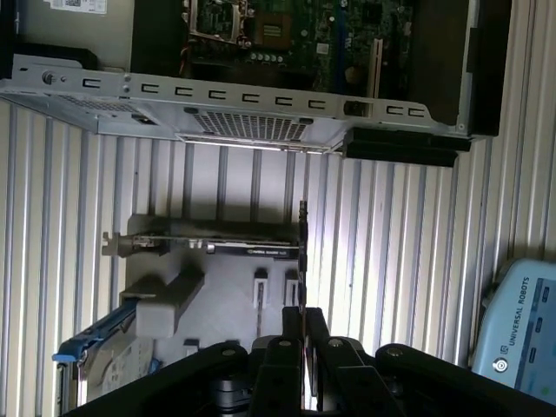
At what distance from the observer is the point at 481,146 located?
41.1 cm

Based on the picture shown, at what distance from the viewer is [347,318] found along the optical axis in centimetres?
41.3

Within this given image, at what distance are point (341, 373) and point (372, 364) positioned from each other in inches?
0.92

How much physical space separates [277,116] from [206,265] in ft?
0.710

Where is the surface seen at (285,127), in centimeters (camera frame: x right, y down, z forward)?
(0.5, -6.7, 27.0)

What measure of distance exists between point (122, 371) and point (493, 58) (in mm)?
395

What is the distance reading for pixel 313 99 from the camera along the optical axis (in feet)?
0.747

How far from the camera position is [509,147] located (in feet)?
1.359

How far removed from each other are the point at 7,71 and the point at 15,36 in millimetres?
30

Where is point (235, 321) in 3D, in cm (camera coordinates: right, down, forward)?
(-5.0, 12.6, 39.9)

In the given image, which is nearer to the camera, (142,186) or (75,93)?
(75,93)

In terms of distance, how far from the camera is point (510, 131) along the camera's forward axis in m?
0.413

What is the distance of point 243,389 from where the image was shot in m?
0.104

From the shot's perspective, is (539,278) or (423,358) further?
(539,278)

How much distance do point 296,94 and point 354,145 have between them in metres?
0.063

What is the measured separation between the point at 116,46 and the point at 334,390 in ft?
0.821

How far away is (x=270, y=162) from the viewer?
0.397 meters

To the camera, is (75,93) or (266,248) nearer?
(75,93)

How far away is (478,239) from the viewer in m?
0.419

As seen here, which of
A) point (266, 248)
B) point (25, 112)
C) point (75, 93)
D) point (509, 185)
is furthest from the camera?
point (509, 185)

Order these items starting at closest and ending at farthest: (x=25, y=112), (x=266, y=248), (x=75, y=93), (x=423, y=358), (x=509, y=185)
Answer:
1. (x=423, y=358)
2. (x=75, y=93)
3. (x=266, y=248)
4. (x=25, y=112)
5. (x=509, y=185)

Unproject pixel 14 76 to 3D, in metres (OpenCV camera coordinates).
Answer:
(-0.170, -0.088, 0.218)

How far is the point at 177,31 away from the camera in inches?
13.41
